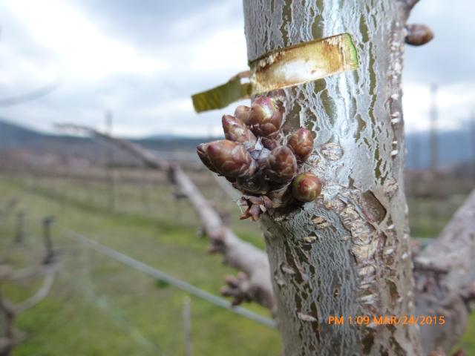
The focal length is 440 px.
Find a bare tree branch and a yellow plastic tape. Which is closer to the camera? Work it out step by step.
Bare tree branch: at (208, 220), depth ≈ 31.2 cm
Yellow plastic tape: at (283, 70), depth ≈ 13.7 cm
Comparison: 13.7 < 31.2
Closer: yellow plastic tape
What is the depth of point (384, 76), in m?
0.143
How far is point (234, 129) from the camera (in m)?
0.126
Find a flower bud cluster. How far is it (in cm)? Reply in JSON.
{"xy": [262, 157], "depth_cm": 12.7}
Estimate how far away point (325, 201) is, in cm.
13.6
